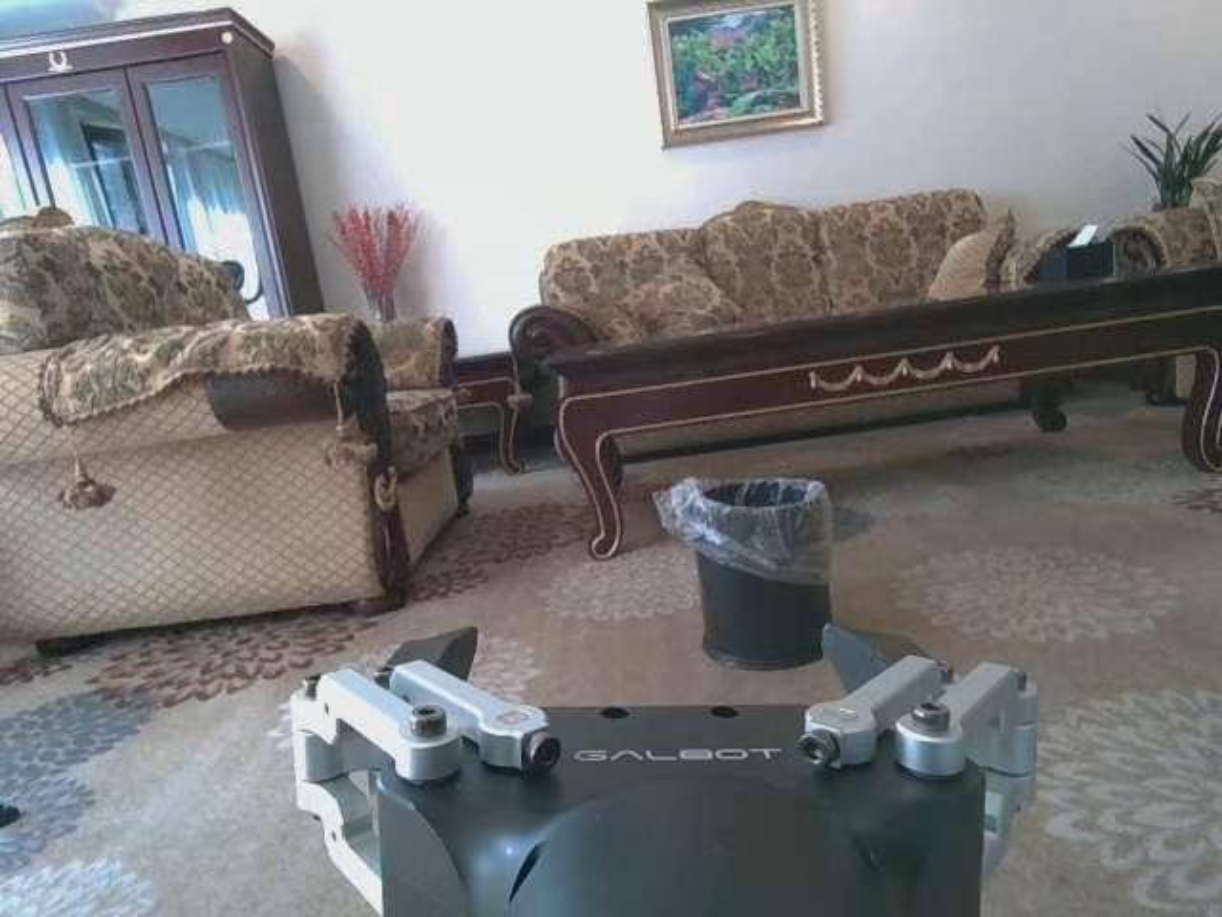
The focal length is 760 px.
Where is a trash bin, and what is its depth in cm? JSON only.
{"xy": [757, 533], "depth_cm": 115.8}
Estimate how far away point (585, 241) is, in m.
3.487
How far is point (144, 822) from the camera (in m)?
1.013
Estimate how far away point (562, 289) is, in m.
3.159
